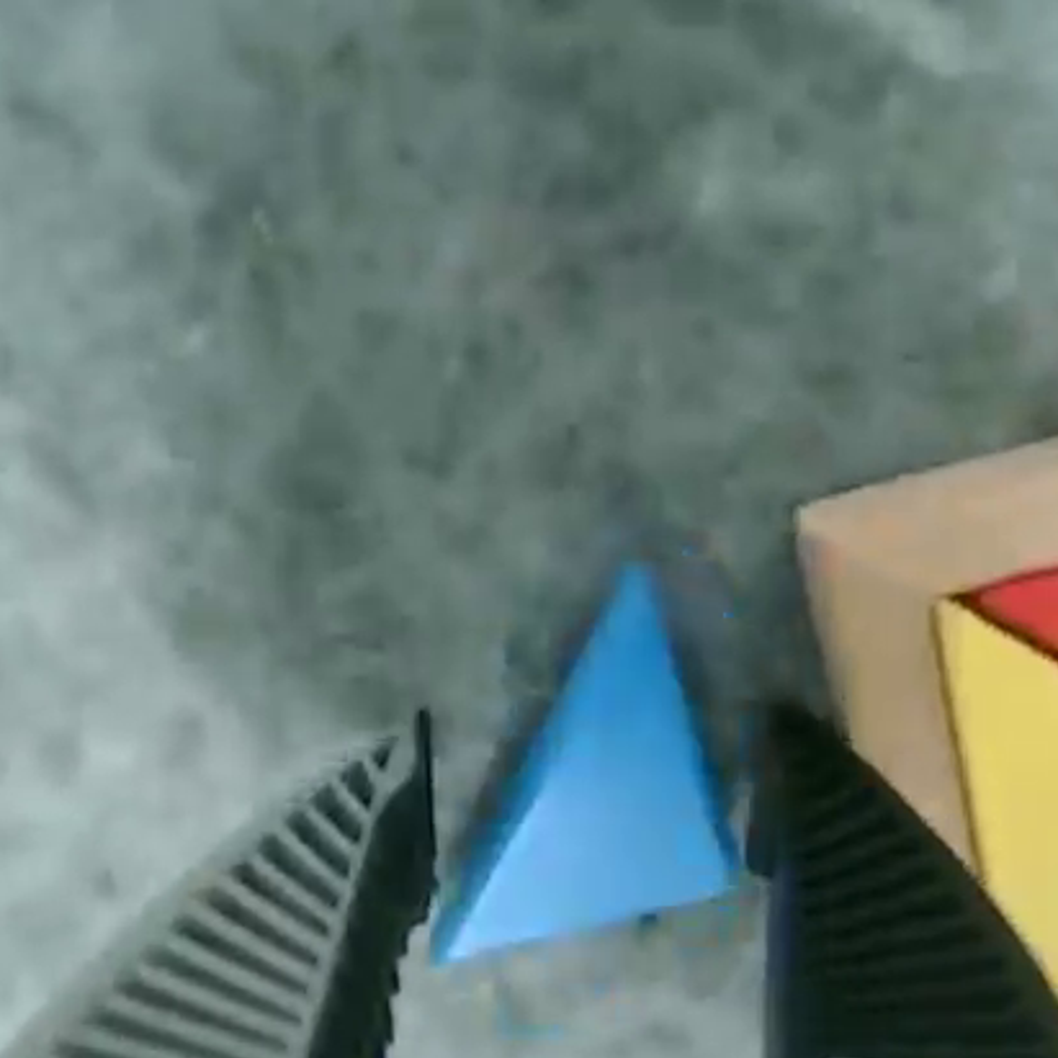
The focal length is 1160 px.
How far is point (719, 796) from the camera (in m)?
0.118
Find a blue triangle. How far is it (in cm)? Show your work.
Location: (601, 819)
Endpoints: (526, 757), (734, 869)
Size in pixels = sqrt((734 - 526)^2 + (869 - 757)^2) = 236 px
Real size: about 2.4 cm
Distance = focal length * real size / size in pixels = 1160 * 2.4 / 236 = 11.8 cm
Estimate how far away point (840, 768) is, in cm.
11.1
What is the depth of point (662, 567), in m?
0.110
